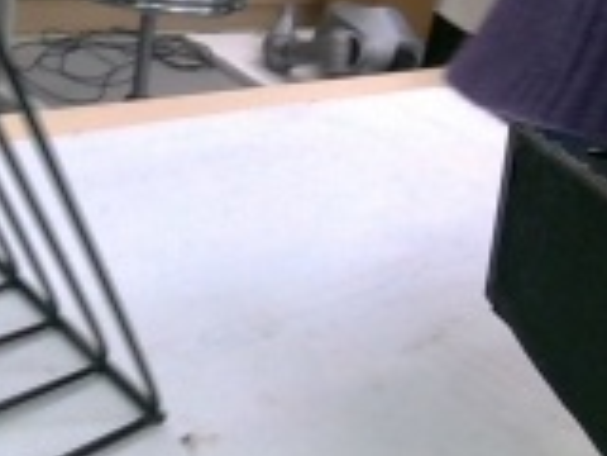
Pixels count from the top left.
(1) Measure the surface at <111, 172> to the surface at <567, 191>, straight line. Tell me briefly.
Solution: About 14.9 inches.
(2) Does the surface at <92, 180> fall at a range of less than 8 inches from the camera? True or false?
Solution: false
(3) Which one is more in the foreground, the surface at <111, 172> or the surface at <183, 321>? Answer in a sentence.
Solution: The surface at <183, 321> is nearer the lens.
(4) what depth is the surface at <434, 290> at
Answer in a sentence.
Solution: The camera is 16.4 inches from the surface at <434, 290>.
